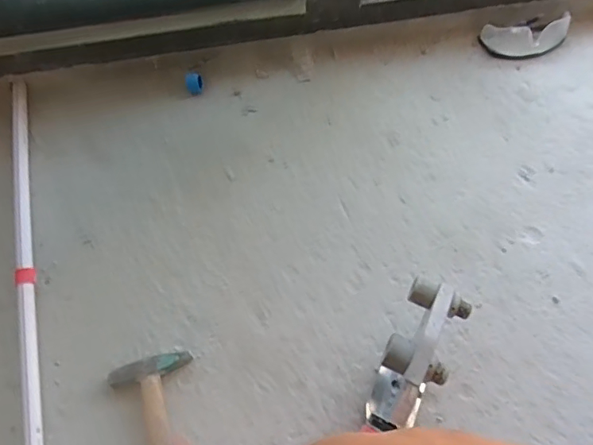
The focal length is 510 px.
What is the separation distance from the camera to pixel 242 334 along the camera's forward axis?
66.2 cm

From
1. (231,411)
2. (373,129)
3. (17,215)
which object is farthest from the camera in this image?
(373,129)

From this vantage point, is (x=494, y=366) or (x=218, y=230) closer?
(x=494, y=366)

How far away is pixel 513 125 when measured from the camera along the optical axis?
2.599 feet

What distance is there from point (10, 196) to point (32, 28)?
0.249 m

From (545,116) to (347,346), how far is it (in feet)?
1.582

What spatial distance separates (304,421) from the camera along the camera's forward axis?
0.620 m

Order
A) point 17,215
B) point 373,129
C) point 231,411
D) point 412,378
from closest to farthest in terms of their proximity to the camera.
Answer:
point 412,378 → point 231,411 → point 17,215 → point 373,129

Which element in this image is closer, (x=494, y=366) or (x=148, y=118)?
(x=494, y=366)

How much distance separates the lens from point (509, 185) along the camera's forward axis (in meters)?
0.754

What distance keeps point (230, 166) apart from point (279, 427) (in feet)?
1.222

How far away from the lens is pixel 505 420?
2.016ft

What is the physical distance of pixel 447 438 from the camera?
32.9 cm

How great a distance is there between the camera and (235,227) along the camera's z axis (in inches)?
28.42

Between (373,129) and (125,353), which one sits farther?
(373,129)

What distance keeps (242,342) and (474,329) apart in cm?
30.5

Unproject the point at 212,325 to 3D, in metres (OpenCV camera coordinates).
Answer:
(-0.110, 0.135, 0.665)

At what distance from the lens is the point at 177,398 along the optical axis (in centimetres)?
62.3

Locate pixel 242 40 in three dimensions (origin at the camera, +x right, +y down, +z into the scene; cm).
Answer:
(-8.6, -29.2, 81.0)

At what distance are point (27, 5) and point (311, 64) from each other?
0.423 m

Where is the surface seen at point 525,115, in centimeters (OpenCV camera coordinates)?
(36.3, -17.0, 80.5)

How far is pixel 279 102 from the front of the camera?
806 mm

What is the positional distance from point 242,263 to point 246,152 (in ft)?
0.584
